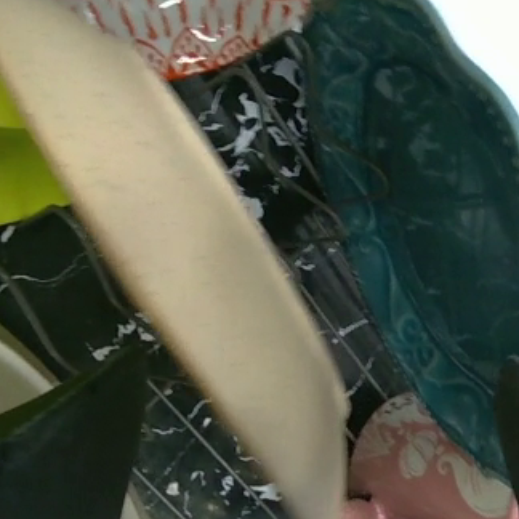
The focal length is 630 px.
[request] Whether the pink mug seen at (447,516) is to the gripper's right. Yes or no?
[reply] yes
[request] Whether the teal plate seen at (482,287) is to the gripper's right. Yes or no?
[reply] yes
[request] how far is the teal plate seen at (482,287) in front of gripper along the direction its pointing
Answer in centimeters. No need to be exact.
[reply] 6 cm in the pointing direction.
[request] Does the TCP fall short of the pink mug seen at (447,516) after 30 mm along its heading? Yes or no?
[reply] no
